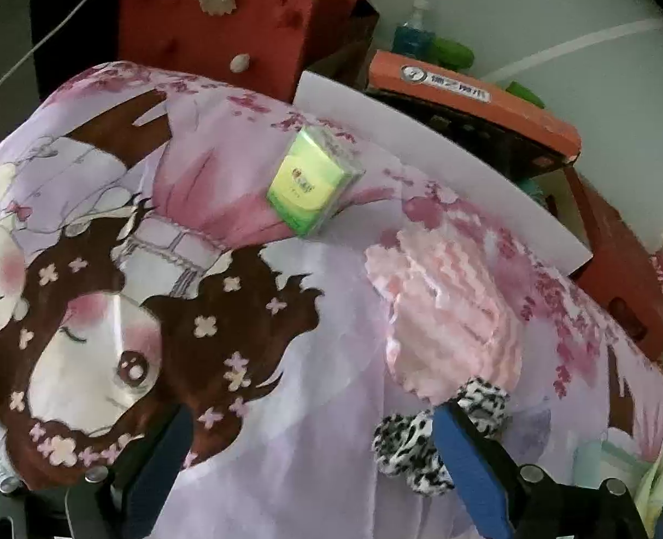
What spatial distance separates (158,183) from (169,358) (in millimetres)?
130

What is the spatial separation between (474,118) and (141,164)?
311 mm

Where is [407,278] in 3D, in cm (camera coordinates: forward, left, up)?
(22.0, -5.0, -0.5)

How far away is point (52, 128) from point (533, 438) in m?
0.429

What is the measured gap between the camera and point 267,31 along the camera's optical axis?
0.302m

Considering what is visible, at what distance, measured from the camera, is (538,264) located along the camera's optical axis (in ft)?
1.081

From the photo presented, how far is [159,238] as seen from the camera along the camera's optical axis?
19.0cm

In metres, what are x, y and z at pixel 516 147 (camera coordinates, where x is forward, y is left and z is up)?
(0.318, -0.206, 0.142)

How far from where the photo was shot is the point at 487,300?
0.208 meters

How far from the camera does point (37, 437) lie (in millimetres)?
105

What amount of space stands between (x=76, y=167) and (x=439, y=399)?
305mm

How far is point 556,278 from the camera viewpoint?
33.1 cm

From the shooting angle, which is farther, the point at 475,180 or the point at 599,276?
the point at 599,276

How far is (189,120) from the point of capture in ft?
0.866

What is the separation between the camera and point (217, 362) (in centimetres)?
16.3

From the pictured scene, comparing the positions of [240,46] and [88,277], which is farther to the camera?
[240,46]

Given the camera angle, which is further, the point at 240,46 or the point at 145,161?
the point at 240,46

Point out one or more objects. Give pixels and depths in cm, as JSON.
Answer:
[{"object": "black-and-white scrunchie", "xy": [414, 445], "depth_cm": 13.3}, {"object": "pink knit cloth", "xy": [450, 316], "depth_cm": 20.7}, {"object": "printed bedsheet", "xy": [302, 529], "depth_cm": 12.7}]
